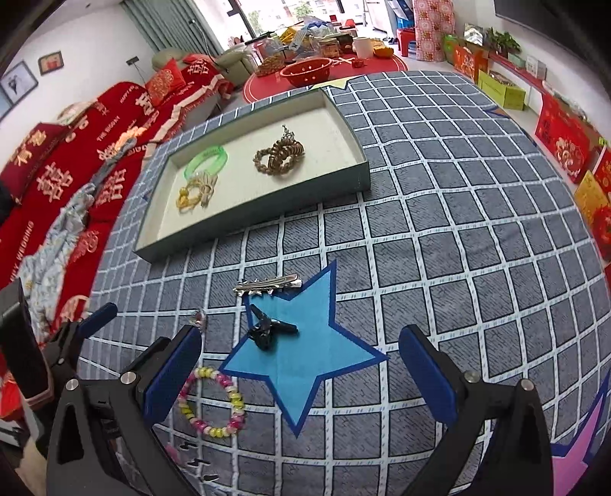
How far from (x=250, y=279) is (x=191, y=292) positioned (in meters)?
0.072

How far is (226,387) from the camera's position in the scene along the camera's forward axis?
163 mm

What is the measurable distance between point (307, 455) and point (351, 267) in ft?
0.500

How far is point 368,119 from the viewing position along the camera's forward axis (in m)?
0.267

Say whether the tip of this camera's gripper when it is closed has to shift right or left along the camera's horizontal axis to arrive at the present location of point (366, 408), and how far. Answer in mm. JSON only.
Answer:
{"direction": "right", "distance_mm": 45}

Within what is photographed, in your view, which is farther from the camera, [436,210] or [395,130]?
[395,130]

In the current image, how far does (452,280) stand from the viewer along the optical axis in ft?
0.500

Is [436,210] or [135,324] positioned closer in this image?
[436,210]

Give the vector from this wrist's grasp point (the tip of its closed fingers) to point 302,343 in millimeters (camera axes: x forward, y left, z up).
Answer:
(40, -1, -26)

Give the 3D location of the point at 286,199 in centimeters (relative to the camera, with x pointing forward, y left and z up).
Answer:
(21.2, 1.1, 5.6)

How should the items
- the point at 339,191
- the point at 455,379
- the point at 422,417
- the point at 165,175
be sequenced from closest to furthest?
the point at 455,379 → the point at 422,417 → the point at 339,191 → the point at 165,175

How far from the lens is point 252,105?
0.403m

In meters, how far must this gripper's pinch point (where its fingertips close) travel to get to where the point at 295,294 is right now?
0.061

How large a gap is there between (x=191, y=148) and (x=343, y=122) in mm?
262

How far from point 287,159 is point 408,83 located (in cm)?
28.2

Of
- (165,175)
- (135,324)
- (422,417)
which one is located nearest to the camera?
(422,417)

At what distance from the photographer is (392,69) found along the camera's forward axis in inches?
22.20

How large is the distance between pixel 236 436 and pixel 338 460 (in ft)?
0.275

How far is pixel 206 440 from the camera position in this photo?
15.0 centimetres

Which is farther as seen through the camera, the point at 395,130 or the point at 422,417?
the point at 395,130

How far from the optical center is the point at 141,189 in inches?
15.99

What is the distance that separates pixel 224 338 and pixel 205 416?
77mm

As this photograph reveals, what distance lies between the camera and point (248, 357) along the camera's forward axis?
177 mm

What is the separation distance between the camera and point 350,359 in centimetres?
15.3

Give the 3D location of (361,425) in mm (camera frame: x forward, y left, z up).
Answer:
(129, -43, -113)

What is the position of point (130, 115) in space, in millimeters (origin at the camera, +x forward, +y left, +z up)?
(1277, 1390, 1197)

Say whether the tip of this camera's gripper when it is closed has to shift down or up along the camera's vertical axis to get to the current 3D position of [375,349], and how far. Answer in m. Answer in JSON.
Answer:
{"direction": "down", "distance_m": 0.026}
